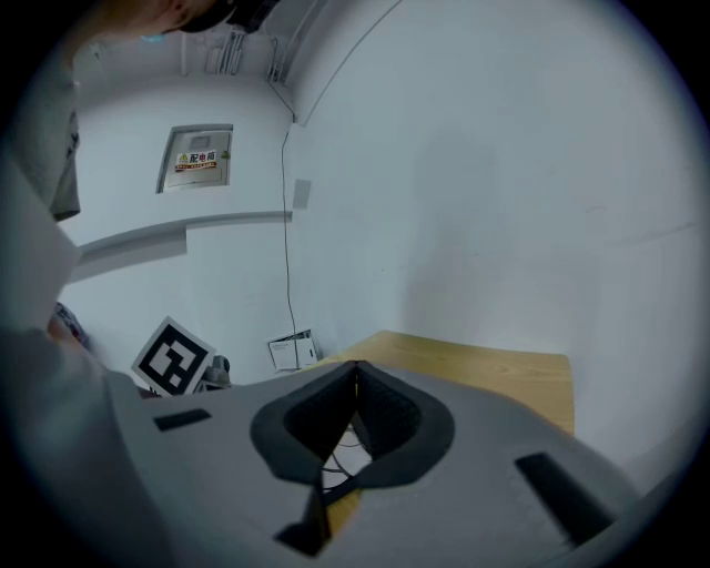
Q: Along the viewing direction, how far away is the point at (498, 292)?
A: 325 millimeters
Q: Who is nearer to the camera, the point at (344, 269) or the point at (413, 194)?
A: the point at (413, 194)
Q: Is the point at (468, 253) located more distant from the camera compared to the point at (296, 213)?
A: nope
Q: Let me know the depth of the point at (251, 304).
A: 888 millimeters
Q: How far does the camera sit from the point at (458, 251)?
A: 389 millimeters
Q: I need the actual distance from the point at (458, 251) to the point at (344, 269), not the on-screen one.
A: 528 millimeters
